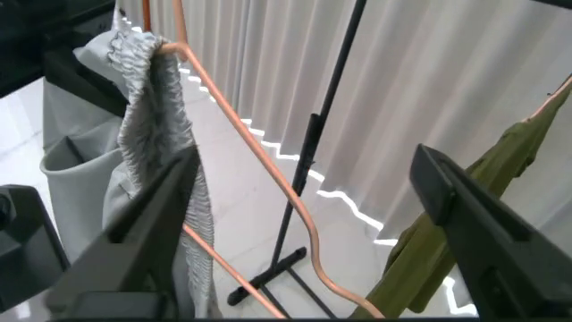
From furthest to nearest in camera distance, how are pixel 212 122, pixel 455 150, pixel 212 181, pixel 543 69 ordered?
pixel 212 122
pixel 212 181
pixel 455 150
pixel 543 69

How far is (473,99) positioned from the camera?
1039mm

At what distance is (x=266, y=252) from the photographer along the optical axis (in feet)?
4.26

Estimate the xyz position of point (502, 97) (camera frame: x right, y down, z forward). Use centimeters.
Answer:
(74.9, -21.6, 96.8)

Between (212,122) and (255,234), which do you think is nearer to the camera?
(255,234)

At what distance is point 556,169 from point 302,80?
1166mm

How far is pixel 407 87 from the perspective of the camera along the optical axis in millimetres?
1232

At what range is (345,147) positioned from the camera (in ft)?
5.10

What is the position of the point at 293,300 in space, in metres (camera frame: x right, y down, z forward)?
(0.040, 0.562, 1.150)

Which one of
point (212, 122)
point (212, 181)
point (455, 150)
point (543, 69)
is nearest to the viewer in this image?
point (543, 69)

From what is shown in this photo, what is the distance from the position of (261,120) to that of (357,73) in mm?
816

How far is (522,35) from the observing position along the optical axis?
35.18 inches

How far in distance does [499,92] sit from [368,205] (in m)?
0.81

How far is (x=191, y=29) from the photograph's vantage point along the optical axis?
7.393ft

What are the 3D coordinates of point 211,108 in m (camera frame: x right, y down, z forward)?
(-0.549, -0.393, 2.186)

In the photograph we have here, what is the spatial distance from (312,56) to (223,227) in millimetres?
995

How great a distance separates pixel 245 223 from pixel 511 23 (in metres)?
1.28

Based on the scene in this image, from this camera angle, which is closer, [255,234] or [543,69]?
[543,69]

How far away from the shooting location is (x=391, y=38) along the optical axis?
3.978ft

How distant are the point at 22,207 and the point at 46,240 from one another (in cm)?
7.2

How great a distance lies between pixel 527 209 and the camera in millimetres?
1010

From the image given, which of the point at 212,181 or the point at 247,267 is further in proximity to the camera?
the point at 212,181

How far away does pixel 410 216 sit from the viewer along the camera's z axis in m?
1.37
